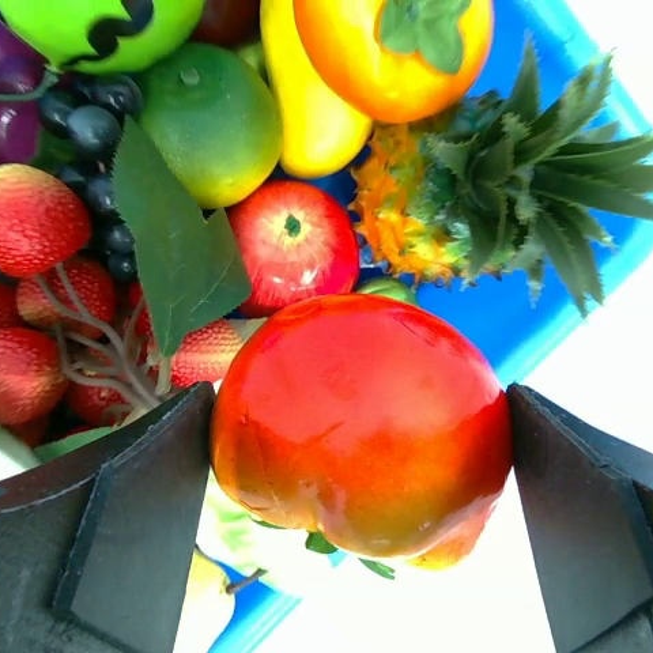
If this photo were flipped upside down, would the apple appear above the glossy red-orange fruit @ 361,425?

No

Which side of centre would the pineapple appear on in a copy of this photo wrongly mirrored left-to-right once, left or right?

Left

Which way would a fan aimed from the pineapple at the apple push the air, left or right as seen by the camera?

Left

